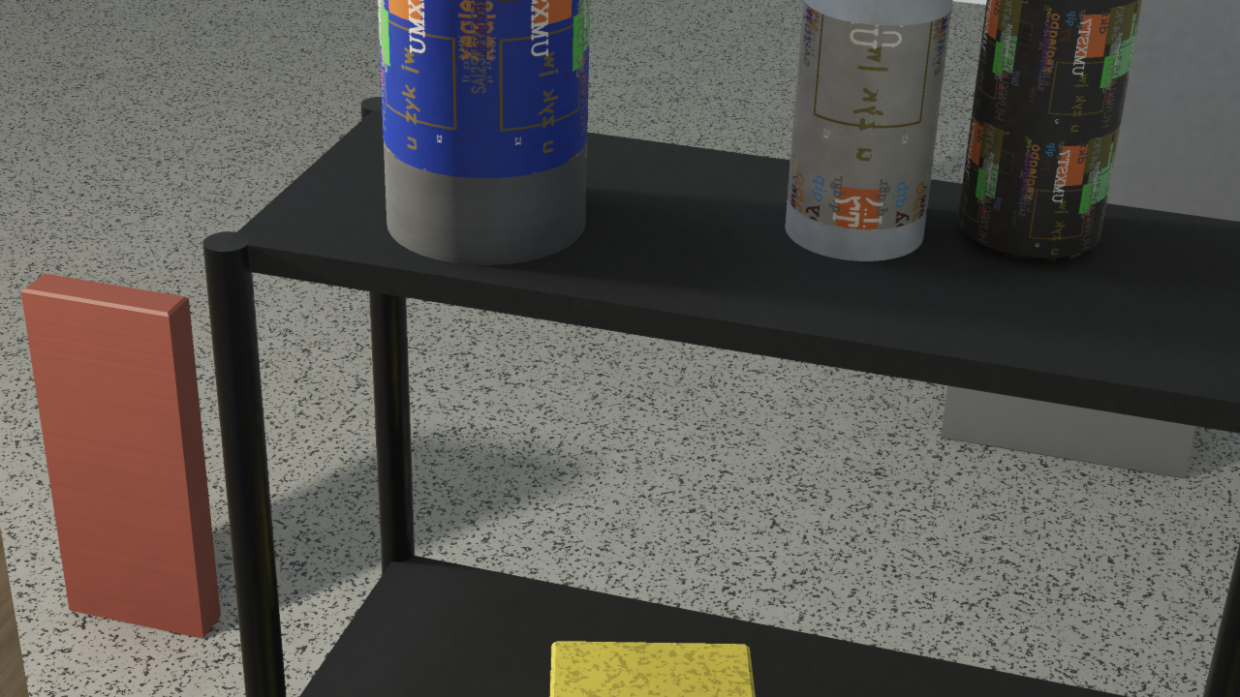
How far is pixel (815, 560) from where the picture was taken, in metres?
2.85
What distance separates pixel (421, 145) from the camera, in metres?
0.74
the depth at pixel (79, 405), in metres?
2.48
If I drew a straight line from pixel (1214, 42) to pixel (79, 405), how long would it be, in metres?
1.75
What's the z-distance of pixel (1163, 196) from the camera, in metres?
2.86
